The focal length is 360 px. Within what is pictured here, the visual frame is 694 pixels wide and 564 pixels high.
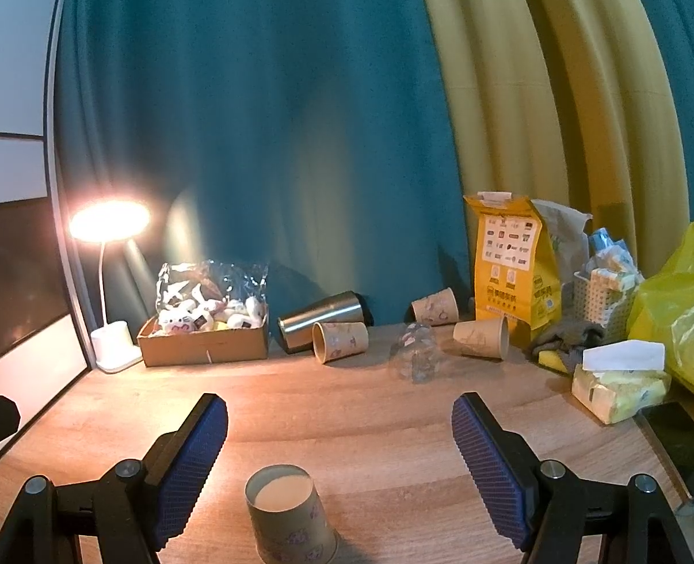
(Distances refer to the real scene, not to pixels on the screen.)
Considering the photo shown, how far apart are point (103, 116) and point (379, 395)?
749 mm

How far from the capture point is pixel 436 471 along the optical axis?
32.8cm

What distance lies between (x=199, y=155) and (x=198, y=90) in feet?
0.45

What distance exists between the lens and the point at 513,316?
55.6 cm

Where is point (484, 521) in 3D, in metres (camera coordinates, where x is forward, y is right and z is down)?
(0.251, 0.127, 0.214)

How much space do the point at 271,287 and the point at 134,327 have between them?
33.4cm

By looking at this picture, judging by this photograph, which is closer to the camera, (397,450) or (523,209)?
(397,450)

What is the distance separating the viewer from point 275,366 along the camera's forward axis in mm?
610

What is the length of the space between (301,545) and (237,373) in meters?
0.41

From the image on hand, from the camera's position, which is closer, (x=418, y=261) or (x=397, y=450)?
(x=397, y=450)

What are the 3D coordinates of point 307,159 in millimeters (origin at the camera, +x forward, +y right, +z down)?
(658, -76, -237)

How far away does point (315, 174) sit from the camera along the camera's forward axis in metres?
0.67

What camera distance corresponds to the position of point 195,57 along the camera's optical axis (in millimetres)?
562

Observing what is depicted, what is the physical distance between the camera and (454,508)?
0.899 ft

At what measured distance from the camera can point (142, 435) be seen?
15.92 inches

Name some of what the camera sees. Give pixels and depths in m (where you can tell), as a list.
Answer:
- phone [687,451]
- wooden table [403,431]: 0.406 m
- clear glass [417,353]
- brown paper cup [292,526]: 0.208 m
- yellow bag [512,264]: 0.548 m
- tissue box [618,385]: 0.323 m

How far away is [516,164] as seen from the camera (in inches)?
25.71

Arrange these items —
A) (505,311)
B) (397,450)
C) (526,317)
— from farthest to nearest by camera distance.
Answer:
(505,311), (526,317), (397,450)
